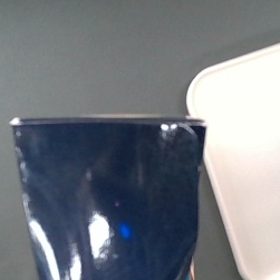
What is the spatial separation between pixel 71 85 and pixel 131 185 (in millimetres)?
405

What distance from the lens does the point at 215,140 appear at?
493mm

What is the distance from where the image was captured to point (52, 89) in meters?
0.482

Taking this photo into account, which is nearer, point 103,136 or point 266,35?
point 103,136

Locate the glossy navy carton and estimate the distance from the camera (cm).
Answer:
(110, 265), 8.9 cm

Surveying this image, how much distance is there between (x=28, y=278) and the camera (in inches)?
19.06

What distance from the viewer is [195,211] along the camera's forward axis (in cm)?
9.4

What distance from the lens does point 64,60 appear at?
0.481 m

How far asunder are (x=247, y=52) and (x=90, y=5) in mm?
179

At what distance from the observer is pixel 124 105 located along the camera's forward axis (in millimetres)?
487

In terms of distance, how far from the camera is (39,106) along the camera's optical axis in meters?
0.482

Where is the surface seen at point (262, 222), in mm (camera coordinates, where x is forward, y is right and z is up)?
(500, 146, -98)

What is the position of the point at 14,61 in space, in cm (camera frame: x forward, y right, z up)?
(47.8, -13.4, 8.2)

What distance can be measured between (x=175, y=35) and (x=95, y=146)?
415mm

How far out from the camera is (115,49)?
48.4cm

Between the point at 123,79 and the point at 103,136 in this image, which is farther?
the point at 123,79
